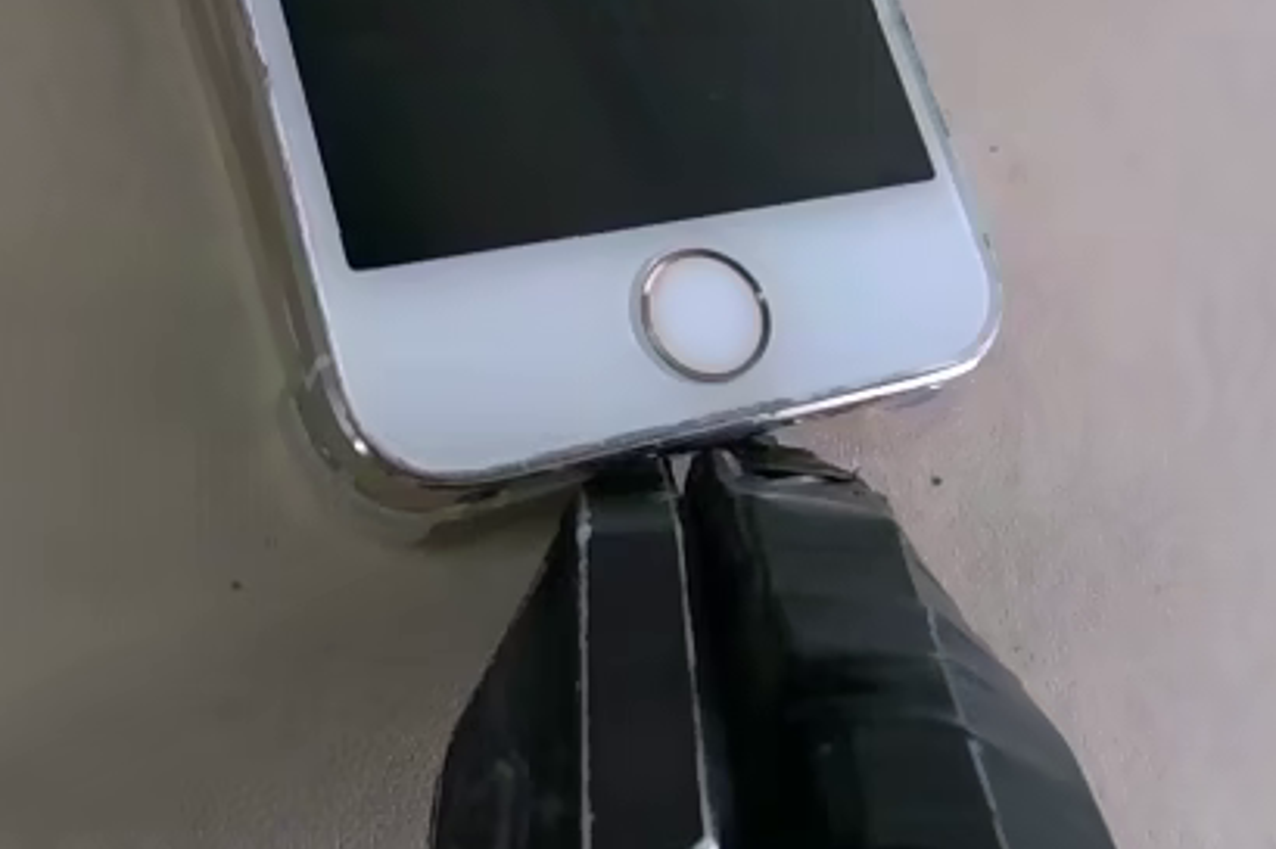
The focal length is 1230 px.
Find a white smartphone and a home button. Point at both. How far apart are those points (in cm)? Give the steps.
White smartphone: pixel (602, 119), depth ≈ 9.6 cm
Home button: pixel (708, 318), depth ≈ 9.5 cm
Difference in the image plane ≈ 1.8 cm
Depth difference = 9.6 − 9.5 = 0.1 cm
Distance = √(difference in the image plane² + depth difference²) = √(1.8² + 0.1²) = 1.8 cm
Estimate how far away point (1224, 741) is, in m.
0.116
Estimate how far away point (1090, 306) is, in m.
0.125
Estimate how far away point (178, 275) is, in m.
0.097
